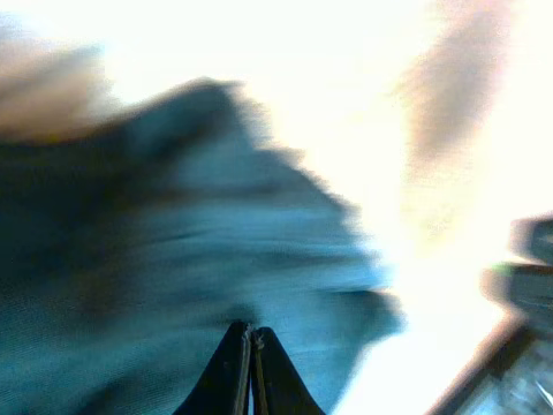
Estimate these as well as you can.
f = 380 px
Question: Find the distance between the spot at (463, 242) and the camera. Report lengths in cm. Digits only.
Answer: 24.9

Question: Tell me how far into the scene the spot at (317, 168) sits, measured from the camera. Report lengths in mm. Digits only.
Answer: 156

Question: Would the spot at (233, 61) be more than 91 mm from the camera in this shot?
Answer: yes

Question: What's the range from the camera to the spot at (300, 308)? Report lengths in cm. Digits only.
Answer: 18.0

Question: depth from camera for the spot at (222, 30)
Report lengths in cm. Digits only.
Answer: 11.5

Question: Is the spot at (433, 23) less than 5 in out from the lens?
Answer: no

